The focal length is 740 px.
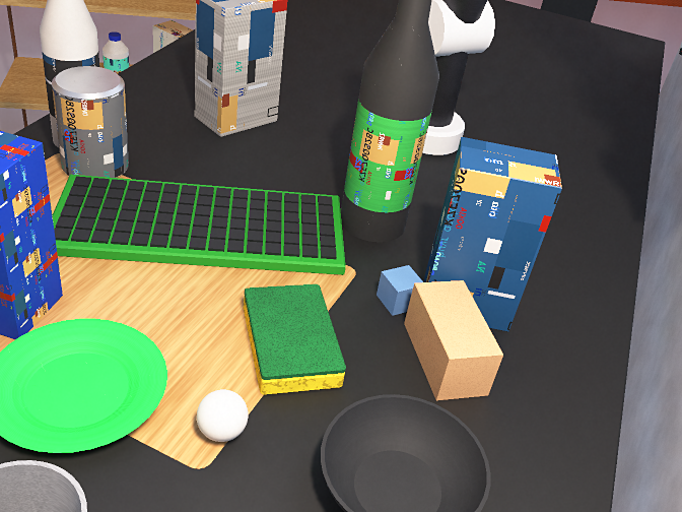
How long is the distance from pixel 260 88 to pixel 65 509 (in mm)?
627

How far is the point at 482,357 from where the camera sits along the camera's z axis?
0.622 metres

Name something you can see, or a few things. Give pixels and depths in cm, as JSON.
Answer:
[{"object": "keyboard", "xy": [199, 226], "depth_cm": 77.2}, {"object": "sponge", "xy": [292, 339], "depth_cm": 64.6}, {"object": "ball", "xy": [221, 416], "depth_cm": 55.9}, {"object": "box", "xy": [452, 340], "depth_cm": 63.1}]

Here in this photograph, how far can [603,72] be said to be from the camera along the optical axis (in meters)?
1.300

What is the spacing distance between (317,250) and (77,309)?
239mm

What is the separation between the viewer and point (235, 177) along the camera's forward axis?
88.3 cm

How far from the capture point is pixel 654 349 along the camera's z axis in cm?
77.0

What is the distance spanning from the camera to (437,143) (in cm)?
97.1

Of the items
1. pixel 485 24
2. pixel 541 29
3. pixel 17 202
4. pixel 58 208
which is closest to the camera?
pixel 17 202

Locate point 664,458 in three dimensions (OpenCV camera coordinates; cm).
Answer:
(26.2, 16.4, 59.9)

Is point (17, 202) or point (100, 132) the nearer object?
point (17, 202)

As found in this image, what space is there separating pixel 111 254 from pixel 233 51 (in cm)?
30.8

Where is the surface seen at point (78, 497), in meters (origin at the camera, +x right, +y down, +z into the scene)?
(-0.151, 0.139, 0.427)

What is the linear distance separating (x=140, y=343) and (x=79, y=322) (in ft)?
0.192

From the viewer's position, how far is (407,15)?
27.01 inches

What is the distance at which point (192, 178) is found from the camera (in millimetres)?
869

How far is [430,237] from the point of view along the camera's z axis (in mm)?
839
